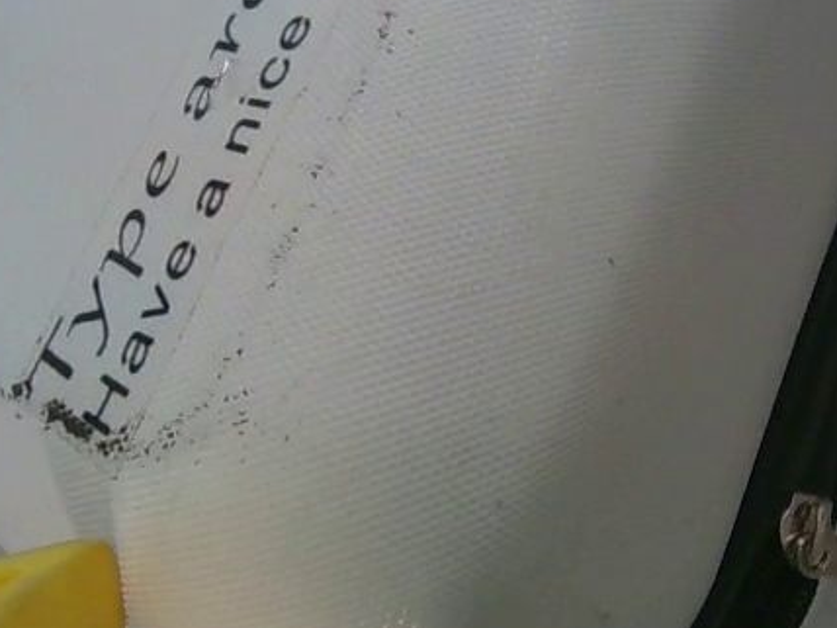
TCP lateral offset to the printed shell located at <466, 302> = 0.5 cm to the left
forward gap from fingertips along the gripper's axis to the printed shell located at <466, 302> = 1.0 cm
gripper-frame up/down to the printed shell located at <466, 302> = 3.2 cm up
